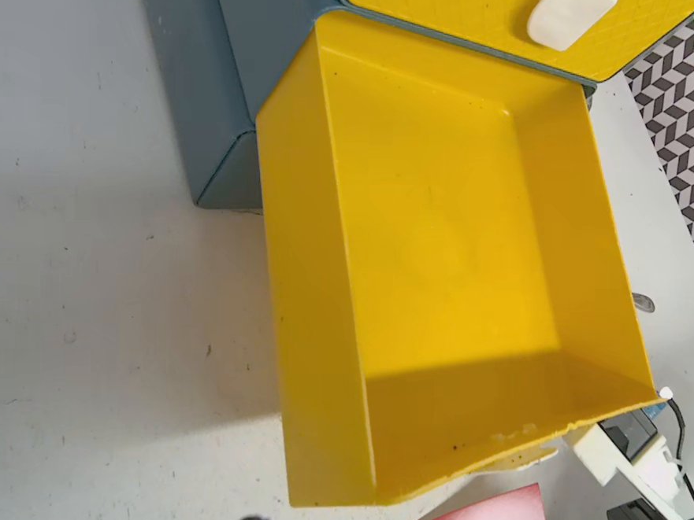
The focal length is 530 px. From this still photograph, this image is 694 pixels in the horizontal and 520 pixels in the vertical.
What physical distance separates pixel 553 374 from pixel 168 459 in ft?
0.67

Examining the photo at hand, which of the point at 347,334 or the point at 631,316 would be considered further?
the point at 631,316

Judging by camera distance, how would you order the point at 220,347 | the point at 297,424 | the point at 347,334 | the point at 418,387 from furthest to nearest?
1. the point at 220,347
2. the point at 418,387
3. the point at 297,424
4. the point at 347,334

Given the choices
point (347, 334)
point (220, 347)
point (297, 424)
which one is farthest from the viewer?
point (220, 347)

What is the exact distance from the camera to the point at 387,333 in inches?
10.09

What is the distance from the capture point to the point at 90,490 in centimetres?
25.0

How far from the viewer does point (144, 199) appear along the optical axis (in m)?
0.30

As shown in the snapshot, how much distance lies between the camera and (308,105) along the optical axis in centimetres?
20.3

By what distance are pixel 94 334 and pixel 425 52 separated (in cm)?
19.3

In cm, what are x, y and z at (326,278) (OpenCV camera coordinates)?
(-0.5, 0.6, 19.7)

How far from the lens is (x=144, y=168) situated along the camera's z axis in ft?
1.01

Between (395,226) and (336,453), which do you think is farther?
(395,226)

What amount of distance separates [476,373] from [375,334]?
0.208ft

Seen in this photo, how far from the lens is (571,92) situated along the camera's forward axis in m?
0.30

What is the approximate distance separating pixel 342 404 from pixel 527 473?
23.4 cm

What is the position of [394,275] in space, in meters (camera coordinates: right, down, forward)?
(0.026, 0.007, 0.263)

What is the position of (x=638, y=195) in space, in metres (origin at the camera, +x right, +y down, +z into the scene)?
(0.376, -0.076, 0.614)

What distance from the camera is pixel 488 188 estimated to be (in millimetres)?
308

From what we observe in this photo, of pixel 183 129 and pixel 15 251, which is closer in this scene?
pixel 15 251

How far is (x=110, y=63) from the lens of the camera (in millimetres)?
318

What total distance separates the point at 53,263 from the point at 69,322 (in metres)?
0.03

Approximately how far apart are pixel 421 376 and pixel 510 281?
84 mm

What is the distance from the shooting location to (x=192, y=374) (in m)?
0.28
